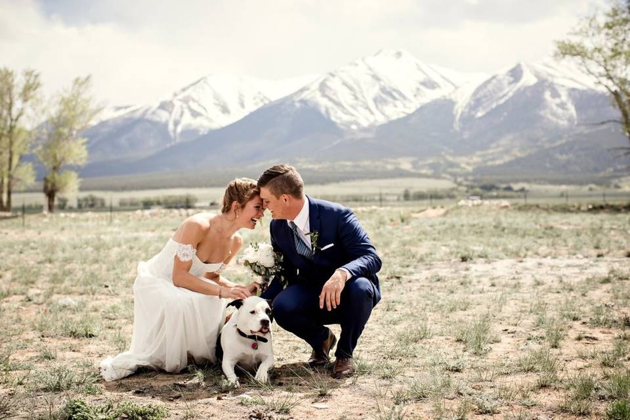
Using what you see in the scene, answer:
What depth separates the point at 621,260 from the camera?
13180mm

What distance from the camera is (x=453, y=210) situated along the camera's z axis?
37.0 m

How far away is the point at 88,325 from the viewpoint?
7953 millimetres

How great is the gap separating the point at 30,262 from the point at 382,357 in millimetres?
11686

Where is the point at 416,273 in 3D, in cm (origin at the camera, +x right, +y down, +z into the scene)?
(215, 134, 1261)

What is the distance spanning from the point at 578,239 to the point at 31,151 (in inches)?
1515

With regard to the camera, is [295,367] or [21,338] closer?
[295,367]

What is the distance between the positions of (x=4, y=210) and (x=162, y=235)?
25.5 m

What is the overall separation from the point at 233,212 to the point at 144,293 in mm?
1291

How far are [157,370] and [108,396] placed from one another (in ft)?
3.18

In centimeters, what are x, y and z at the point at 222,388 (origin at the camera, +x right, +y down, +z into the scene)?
(-83, 161, 535)

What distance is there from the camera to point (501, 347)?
21.9 ft

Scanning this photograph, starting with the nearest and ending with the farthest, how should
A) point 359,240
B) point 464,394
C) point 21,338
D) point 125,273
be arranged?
point 464,394 → point 359,240 → point 21,338 → point 125,273

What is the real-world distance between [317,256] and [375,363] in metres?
1.22

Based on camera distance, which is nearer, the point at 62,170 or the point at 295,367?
the point at 295,367

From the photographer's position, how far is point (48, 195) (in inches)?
1774

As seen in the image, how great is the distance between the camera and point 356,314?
5.73m

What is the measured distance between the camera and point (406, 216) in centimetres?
3064

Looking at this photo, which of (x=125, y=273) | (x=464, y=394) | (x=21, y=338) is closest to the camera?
(x=464, y=394)

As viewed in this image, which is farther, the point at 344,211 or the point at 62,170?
the point at 62,170

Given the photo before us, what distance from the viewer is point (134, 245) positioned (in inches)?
719

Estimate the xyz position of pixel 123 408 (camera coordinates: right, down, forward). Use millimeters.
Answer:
(-1486, 1542, 4625)

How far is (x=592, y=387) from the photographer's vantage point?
496cm
